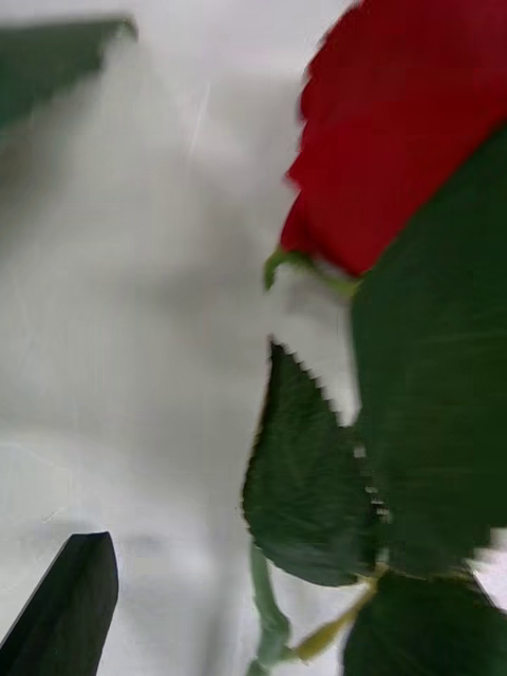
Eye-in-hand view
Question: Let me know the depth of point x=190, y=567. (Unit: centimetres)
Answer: 11.9 cm

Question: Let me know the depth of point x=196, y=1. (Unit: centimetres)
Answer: 10.9 cm

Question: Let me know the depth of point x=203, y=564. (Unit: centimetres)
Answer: 11.9 cm

